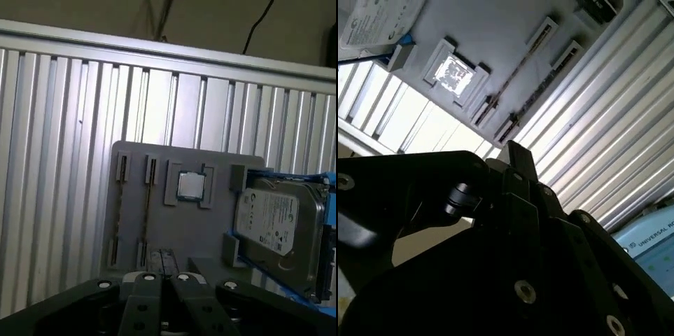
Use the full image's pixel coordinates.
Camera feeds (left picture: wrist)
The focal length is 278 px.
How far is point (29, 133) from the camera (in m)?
0.35
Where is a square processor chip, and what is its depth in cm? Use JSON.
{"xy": [190, 185], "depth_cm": 35.1}
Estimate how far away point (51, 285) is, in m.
0.36
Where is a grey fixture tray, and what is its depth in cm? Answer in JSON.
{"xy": [178, 231], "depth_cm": 36.3}
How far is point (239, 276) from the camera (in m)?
0.38
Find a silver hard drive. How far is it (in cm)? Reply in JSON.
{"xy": [276, 220], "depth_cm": 27.9}
